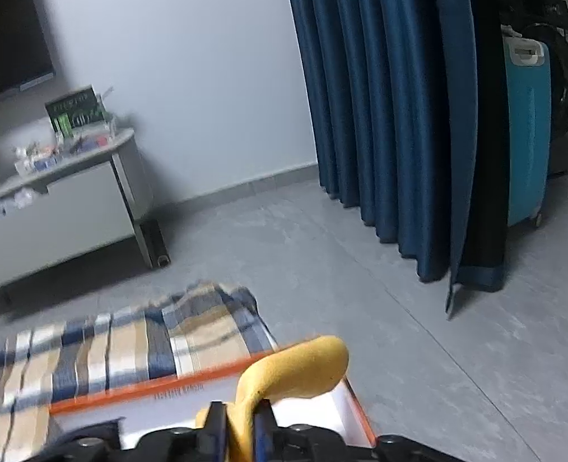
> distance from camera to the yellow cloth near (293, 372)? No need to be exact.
approx. 13 cm
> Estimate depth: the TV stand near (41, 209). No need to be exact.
approx. 103 cm
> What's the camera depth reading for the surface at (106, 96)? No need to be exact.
approx. 140 cm
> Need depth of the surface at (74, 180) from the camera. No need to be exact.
approx. 104 cm
